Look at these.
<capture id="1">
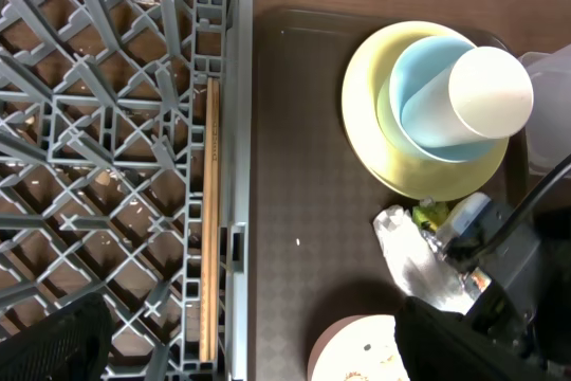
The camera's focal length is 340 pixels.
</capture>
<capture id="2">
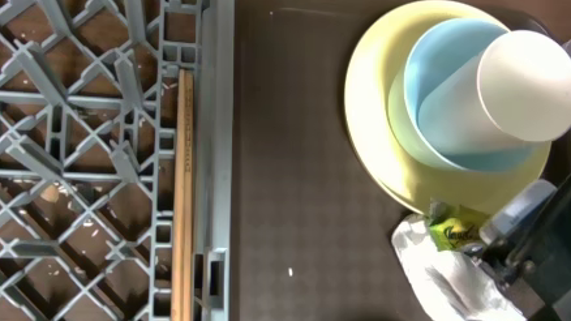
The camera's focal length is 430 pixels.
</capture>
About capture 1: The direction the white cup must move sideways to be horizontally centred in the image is left.
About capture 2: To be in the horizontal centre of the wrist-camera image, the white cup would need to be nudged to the left.
